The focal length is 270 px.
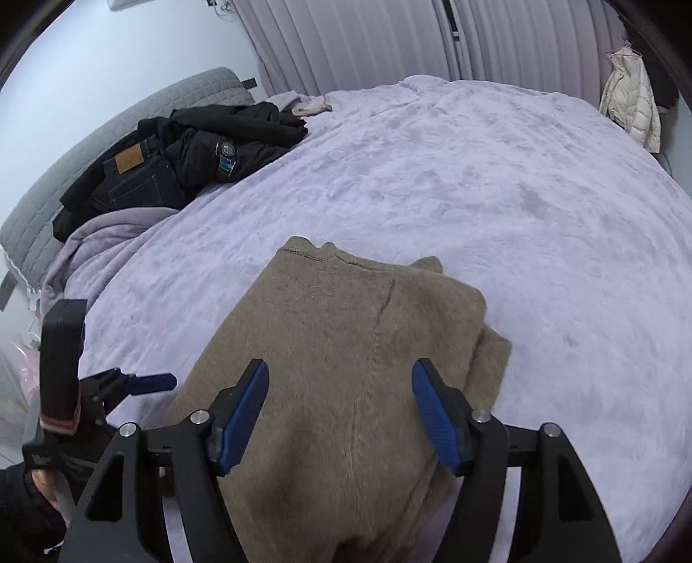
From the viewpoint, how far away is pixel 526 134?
36.2 cm

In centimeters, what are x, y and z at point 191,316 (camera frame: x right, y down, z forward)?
(-19.2, 2.8, 30.9)

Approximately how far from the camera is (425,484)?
11.6cm

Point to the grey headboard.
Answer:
[129,113]

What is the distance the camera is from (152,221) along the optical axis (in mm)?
587

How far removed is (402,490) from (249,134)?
711mm

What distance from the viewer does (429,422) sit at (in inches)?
3.48

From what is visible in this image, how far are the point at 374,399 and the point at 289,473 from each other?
0.236ft

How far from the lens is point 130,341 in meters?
0.319

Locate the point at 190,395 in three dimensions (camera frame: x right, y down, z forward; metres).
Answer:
(-0.120, 0.081, 0.181)

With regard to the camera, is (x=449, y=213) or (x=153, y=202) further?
(x=153, y=202)

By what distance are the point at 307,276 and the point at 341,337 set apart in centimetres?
7.7

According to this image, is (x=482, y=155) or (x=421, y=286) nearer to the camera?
(x=421, y=286)

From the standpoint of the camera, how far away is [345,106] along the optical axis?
0.858 meters

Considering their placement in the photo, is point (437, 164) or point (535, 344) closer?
point (535, 344)

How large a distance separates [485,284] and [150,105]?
1537mm

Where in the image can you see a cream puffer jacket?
[632, 99]

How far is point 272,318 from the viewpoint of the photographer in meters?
0.218

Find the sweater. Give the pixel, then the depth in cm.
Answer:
[337, 346], 18.6 cm

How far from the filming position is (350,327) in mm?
194
